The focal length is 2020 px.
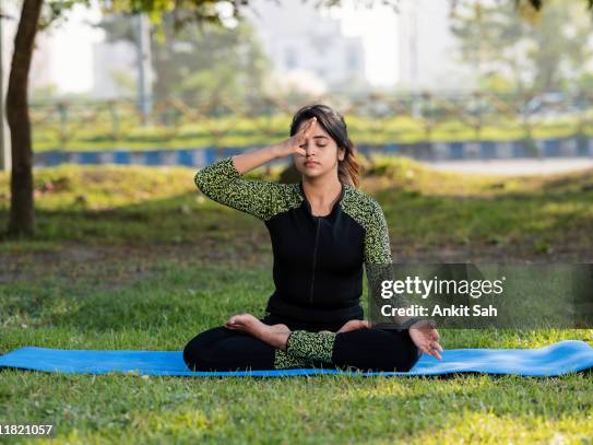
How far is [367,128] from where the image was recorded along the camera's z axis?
36.6 m

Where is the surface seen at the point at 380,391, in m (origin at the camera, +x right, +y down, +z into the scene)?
(0.26, 0.53, 6.35)

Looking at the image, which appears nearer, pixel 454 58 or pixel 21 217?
pixel 21 217

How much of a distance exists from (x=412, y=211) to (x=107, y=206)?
2.97 metres

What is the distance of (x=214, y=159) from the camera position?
111 feet

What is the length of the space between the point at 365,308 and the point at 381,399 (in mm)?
3903

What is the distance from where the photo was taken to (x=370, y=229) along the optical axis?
23.7 feet

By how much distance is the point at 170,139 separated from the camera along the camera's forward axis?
32979mm

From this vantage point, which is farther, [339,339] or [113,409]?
[339,339]

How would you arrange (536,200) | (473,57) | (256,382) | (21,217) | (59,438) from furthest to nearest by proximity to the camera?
1. (473,57)
2. (536,200)
3. (21,217)
4. (256,382)
5. (59,438)

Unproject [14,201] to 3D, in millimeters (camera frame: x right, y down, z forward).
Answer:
(-2094, -154, 15023)

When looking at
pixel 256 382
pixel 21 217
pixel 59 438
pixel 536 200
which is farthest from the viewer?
pixel 536 200

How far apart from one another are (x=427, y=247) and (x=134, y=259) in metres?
2.32

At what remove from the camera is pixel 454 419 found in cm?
563

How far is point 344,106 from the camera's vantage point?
36718mm

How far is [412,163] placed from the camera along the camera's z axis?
22.3 m

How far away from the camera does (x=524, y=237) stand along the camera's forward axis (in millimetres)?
15541

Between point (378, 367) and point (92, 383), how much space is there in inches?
39.3

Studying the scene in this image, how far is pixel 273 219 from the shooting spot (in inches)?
288

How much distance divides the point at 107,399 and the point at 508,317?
277 cm

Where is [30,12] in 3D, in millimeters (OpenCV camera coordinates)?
(-1890, -1487, 14333)

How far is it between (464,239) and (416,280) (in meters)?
8.33

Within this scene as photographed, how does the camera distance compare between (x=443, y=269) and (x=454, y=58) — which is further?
(x=454, y=58)
